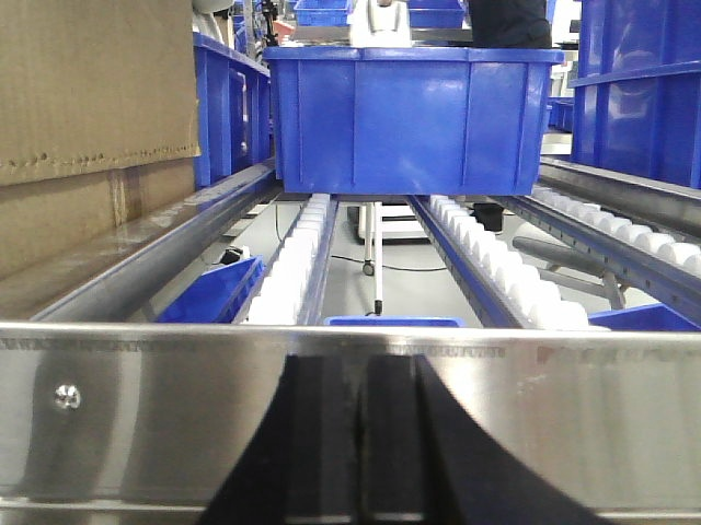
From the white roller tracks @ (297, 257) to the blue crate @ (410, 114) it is 33.0 centimeters.
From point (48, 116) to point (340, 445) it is 29.9 centimeters.
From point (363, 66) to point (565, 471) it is 53.2 centimeters.
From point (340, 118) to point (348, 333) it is 50.0 centimeters.
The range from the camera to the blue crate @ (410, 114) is 65.6 centimeters.
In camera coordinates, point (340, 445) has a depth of 8.1 centimeters.
